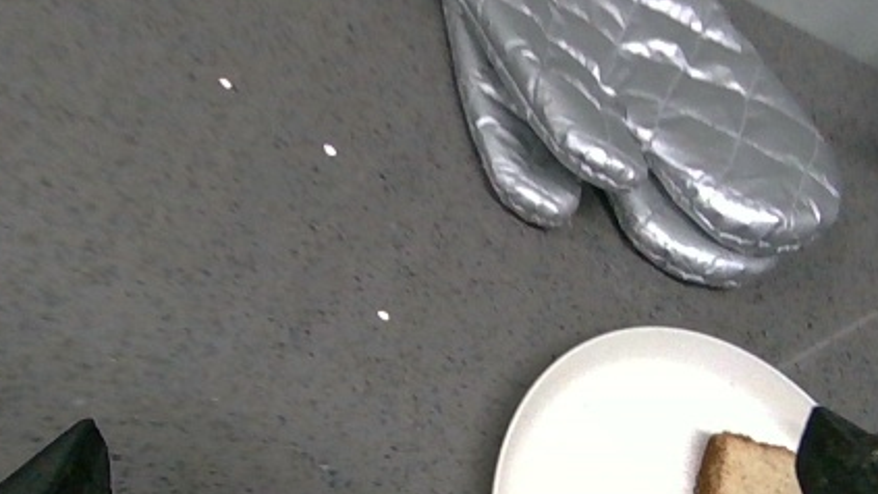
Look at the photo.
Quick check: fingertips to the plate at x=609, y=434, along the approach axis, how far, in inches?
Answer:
7.4 in
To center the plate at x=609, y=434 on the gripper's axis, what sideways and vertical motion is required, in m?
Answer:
Right 0.091 m, then down 0.156 m
